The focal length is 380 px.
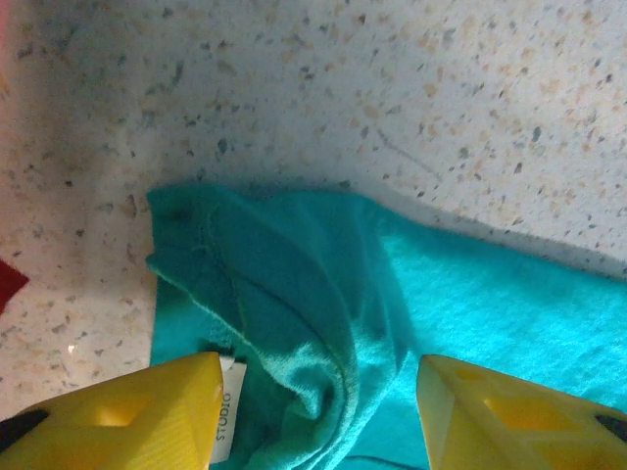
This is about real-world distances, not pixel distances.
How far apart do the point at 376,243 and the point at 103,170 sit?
2.97 inches

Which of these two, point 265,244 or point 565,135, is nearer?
point 265,244

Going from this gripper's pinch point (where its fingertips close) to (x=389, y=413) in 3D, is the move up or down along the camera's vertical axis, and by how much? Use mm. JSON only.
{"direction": "down", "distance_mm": 29}

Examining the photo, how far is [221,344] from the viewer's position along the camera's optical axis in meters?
0.114

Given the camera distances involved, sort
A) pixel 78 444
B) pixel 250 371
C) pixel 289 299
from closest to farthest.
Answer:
1. pixel 78 444
2. pixel 289 299
3. pixel 250 371

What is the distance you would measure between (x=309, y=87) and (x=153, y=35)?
3.9 centimetres

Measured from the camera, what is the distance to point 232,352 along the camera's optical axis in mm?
115

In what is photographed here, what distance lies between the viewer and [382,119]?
10.9 cm

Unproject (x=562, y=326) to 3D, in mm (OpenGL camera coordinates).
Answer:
(94, -35, -142)

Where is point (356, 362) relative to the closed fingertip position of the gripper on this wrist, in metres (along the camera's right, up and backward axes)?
(0.009, 0.005, 0.005)

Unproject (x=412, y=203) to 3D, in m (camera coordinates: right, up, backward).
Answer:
(0.031, 0.010, -0.119)

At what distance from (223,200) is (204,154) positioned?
1.4 centimetres

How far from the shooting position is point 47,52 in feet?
0.276

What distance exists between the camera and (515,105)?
11.7 centimetres

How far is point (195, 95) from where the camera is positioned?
3.72 inches

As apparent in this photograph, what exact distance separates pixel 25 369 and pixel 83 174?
59mm

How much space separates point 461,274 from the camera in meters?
0.125

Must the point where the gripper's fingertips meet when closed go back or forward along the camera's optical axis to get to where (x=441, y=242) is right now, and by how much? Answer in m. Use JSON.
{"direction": "forward", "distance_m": 0.029}

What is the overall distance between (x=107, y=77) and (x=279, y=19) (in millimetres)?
44

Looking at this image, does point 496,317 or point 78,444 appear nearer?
point 78,444

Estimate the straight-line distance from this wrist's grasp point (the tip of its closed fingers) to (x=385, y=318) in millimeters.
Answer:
23

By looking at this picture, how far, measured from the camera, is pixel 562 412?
0.063 metres

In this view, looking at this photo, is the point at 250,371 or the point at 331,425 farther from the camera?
the point at 250,371

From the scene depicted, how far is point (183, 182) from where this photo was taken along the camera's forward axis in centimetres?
10.0

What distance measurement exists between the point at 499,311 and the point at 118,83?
0.135 meters

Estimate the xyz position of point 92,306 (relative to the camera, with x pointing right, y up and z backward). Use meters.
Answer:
(-0.061, -0.020, -0.105)

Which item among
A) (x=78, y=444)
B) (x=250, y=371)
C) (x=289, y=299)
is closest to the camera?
(x=78, y=444)
